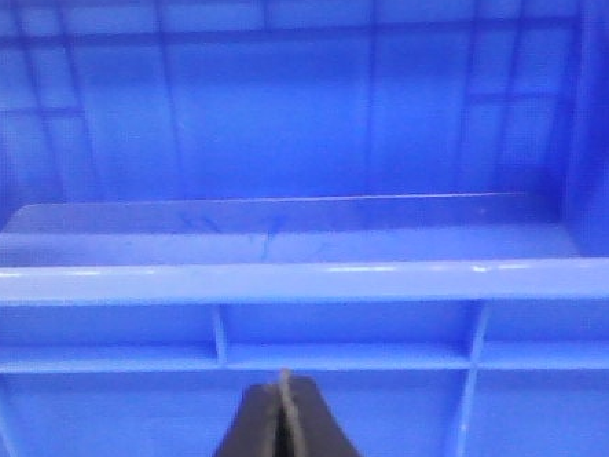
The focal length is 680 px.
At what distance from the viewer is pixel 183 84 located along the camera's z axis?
46.4 centimetres

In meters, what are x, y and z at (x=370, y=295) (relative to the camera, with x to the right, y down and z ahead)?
(0.016, 0.017, 0.169)

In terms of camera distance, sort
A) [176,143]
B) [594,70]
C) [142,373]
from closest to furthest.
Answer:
[142,373] < [594,70] < [176,143]

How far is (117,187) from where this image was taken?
508 mm

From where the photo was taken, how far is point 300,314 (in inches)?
7.03

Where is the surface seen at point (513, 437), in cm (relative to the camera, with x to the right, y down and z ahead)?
(6.3, 6.3, 20.7)

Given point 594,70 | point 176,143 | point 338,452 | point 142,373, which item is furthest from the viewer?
point 176,143

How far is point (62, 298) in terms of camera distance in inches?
6.68

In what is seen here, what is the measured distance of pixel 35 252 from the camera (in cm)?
46.4

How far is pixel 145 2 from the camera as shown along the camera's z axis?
0.43 metres

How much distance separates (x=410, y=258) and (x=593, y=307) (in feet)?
0.91

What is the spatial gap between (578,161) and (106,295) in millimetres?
371

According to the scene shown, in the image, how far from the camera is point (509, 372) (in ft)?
0.63

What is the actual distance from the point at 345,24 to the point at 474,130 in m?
0.12

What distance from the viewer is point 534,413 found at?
0.20 metres

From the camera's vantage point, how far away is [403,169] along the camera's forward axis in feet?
1.65

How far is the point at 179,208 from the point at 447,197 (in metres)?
0.20

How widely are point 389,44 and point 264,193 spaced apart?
0.14m

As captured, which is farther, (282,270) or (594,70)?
(594,70)

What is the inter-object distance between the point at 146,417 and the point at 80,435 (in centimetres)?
2.3

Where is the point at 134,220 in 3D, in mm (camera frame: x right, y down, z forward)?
(-126, -6, 494)

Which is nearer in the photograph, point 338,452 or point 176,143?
point 338,452
